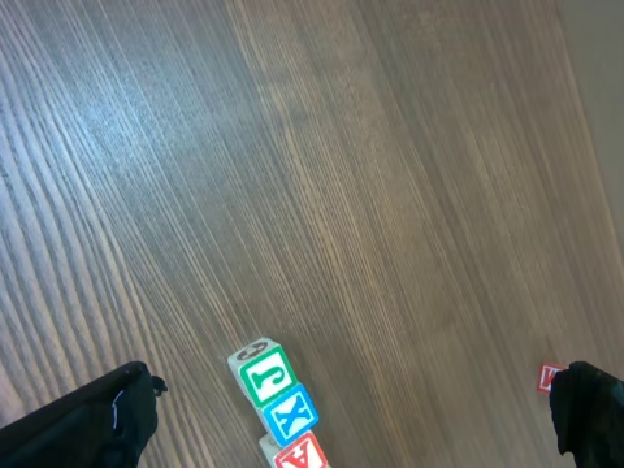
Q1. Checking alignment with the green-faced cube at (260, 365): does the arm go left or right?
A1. Left

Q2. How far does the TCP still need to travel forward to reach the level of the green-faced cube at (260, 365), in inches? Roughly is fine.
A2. Around 5 inches

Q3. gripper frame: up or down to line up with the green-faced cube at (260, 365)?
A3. Down

